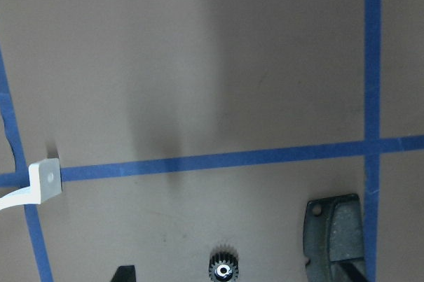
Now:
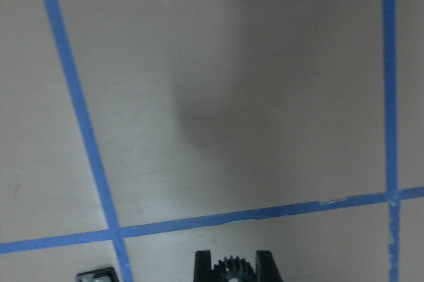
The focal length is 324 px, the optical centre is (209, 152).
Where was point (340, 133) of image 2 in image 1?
out of view
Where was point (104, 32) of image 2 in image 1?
out of view
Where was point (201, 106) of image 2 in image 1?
out of view
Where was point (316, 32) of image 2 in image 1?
out of view
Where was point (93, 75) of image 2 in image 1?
out of view
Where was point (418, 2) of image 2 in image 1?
out of view
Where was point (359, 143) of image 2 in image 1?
out of view
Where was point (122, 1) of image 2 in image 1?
out of view
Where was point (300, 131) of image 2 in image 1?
out of view
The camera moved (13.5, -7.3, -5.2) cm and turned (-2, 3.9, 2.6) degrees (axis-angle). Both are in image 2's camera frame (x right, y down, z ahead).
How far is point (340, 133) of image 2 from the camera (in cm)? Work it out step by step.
In image 1: out of view, so can't triangulate
Depth by eye ≈ 26.3 cm
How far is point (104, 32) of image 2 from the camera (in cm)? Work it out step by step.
In image 1: out of view, so can't triangulate
Depth by eye ≈ 23.5 cm
